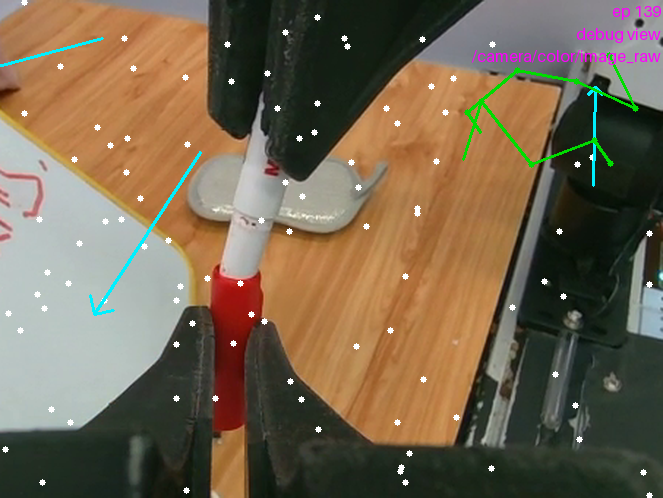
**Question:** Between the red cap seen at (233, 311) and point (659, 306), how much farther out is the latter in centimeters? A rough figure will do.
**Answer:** Looks like 37 centimeters.

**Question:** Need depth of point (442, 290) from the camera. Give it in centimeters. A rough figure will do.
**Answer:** Point (442, 290) sits about 50 centimeters away.

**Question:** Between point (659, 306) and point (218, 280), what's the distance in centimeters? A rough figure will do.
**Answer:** Around 45 centimeters.

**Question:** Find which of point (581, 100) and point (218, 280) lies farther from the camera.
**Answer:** Point (581, 100) lies farther out.

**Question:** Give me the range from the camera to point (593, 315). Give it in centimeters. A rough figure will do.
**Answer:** Point (593, 315) sits about 49 centimeters away.

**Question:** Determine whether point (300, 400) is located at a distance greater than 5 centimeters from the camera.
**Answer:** Yep

